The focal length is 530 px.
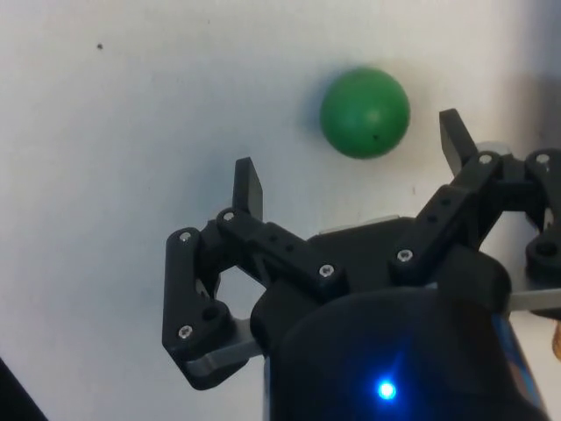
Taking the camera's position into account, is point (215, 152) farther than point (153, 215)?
No

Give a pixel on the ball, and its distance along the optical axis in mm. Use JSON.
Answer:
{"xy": [364, 112], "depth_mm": 245}

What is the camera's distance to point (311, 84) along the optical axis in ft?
0.91

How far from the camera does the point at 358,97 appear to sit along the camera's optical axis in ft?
0.81

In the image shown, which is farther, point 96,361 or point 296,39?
point 96,361

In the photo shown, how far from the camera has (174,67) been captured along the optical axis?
27.5cm

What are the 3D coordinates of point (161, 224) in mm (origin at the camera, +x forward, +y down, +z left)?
(345, 3, 78)

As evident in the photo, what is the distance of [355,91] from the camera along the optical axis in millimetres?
247

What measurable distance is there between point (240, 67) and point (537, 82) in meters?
0.15

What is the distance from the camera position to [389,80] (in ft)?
0.82

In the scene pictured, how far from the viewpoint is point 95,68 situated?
27.7 centimetres

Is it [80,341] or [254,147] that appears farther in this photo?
[80,341]

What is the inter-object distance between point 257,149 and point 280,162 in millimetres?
16

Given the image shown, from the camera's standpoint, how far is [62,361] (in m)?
0.45

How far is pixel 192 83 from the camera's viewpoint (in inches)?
11.04

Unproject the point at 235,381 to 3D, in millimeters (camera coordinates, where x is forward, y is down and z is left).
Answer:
(458, 138, 40)

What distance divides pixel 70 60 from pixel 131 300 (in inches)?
7.27
